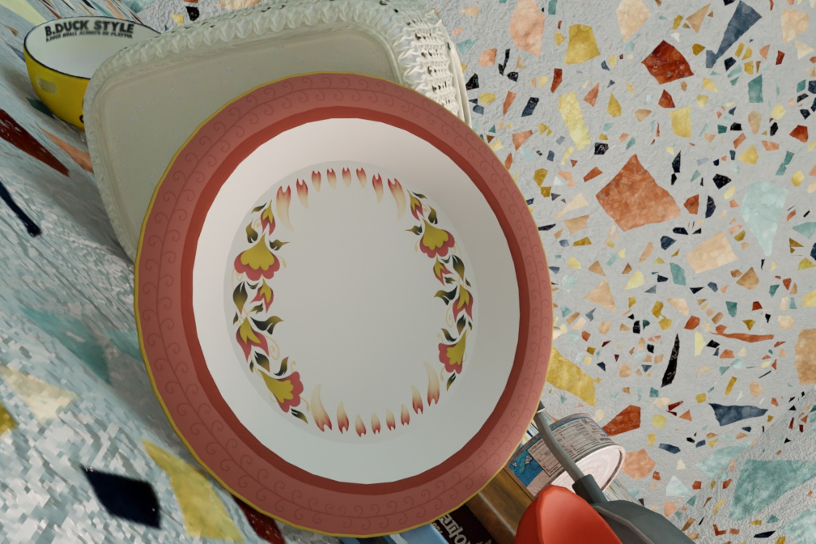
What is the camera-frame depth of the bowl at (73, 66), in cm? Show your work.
Edge pixels: (139, 23), (61, 120)
Actual size across the line of sight ≈ 10.2 cm
Size in the image = √((139 − 61)² + (120 − 23)²) = 124 px
Focal length ≈ 740 px
Depth = focal length × actual size / size in the image = 740 × 10.2 / 124 = 60.9 cm
